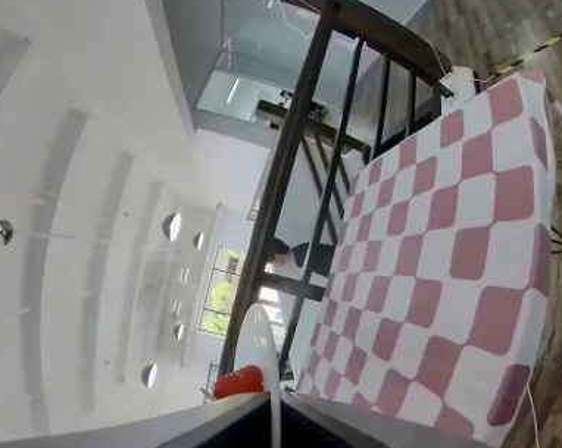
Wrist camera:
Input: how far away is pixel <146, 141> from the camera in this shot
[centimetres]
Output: Around 330.7 cm.
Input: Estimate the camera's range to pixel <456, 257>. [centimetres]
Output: About 30.3 cm from the camera.
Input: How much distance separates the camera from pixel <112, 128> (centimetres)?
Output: About 291.1 cm.
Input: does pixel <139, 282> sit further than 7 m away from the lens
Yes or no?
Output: No
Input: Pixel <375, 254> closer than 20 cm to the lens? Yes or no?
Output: No
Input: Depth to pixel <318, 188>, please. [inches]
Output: About 97.3 in from the camera.
